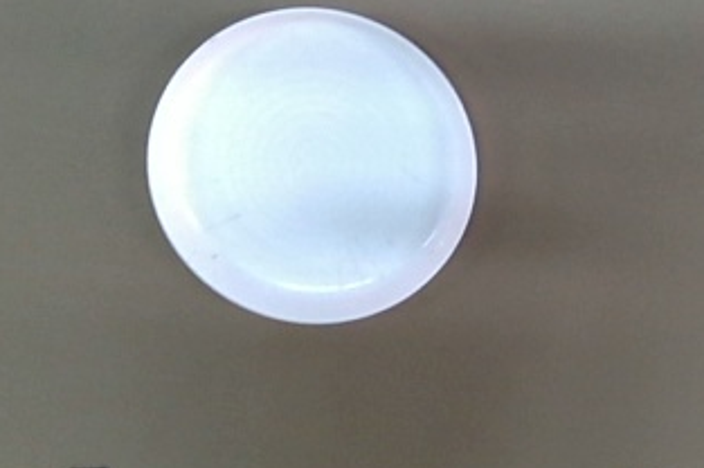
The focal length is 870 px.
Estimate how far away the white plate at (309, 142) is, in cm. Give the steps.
True size ≈ 18.5 cm
Opposite edges: (147, 166), (475, 166)
Apparent size = 475 - 147 = 328 px
Depth = focal length * true size / apparent size = 870 * 18.5 / 328 = 49.1 cm
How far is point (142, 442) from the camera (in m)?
0.56
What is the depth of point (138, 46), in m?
0.49
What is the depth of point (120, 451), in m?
0.56
